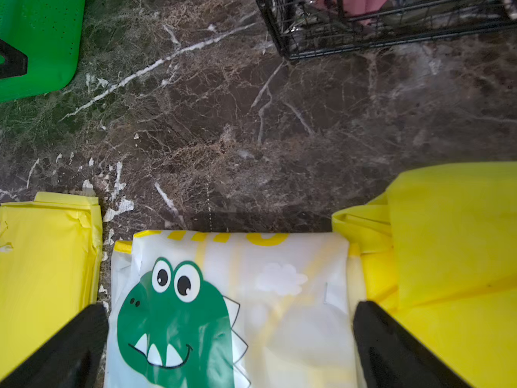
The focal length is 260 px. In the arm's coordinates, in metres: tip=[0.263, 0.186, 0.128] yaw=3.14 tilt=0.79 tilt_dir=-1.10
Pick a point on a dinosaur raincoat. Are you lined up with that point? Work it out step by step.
Dinosaur raincoat: pixel (278, 300)
Spot straight below the gripper: (279, 283)
Gap right in the image ≈ -0.001 m
Gap up in the image ≈ -0.010 m
Image right, in the arm's axes = (cos(yaw), sin(yaw)) = (cos(3.14), sin(3.14)) = (-1.000, 0.002)
Image up, in the arm's axes = (-sin(yaw), cos(yaw)) = (-0.002, -1.000)
Move = gap right · image right + gap up · image up = -0.001 · (-1.000, 0.002) + (-0.010) · (-0.002, -1.000) = (0.001, 0.010) m
Goal = tip + move = (0.263, 0.186) + (0.001, 0.010) = (0.264, 0.196) m
Length of the move = √(0.001² + 0.010²) = 0.010 m
Lined up (within 0.02 m)? 0.010 < 0.02, so yes
